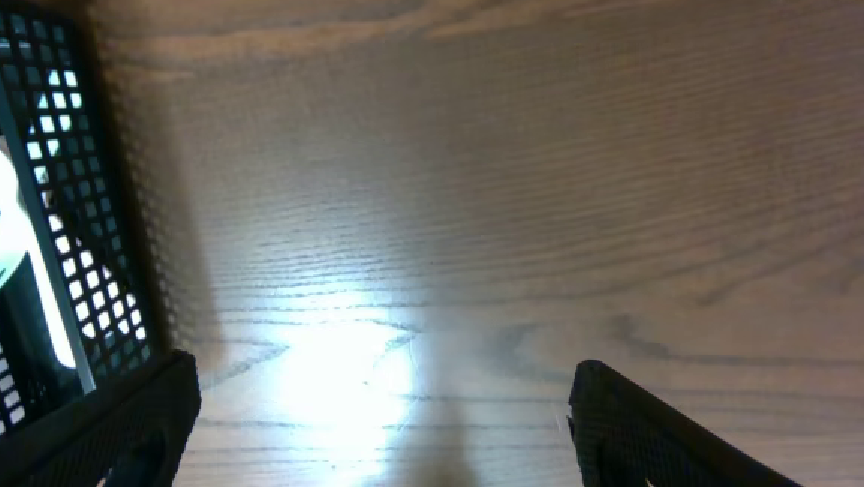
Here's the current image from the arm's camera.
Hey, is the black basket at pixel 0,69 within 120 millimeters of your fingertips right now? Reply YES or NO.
NO
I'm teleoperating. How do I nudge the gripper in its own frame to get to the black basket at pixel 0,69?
171 millimeters to the left, 41 millimeters up, 150 millimeters forward
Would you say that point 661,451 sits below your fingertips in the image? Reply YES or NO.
YES
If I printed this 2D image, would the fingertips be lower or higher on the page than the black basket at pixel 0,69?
lower
